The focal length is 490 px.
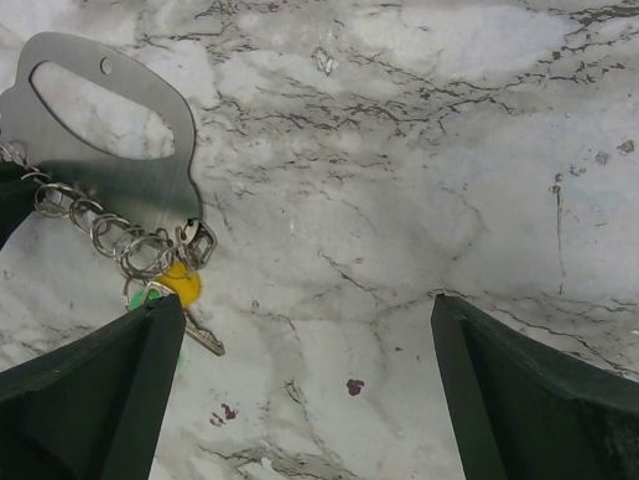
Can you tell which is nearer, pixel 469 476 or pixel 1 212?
pixel 469 476

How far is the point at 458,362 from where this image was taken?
123mm

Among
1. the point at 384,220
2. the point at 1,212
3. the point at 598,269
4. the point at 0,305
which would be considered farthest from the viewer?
the point at 0,305

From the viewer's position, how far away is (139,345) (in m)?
0.117

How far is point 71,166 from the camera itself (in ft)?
0.875

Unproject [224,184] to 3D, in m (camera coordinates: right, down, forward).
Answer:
(-0.044, -0.026, 0.226)

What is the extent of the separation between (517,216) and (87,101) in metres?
0.216

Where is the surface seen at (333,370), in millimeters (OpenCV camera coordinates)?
(7, 60, 224)

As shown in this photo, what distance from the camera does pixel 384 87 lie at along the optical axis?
0.185 meters

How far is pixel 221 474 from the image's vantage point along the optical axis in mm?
273

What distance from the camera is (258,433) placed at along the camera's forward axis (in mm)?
254

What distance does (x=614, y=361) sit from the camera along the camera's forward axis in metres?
0.172

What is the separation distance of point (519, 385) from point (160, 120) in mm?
204

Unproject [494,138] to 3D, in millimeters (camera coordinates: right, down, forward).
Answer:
(63, -36, 173)

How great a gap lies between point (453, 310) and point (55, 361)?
93mm

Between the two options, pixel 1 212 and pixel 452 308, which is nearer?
pixel 452 308

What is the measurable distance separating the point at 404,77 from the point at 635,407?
5.75 inches

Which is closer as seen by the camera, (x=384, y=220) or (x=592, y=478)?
(x=592, y=478)

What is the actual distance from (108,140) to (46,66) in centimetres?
5.5

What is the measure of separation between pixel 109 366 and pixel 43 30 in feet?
0.742

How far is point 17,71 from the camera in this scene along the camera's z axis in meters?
0.268

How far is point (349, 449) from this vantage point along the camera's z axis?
231 mm

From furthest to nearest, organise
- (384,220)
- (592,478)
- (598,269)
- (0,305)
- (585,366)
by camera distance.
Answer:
(0,305), (384,220), (598,269), (585,366), (592,478)
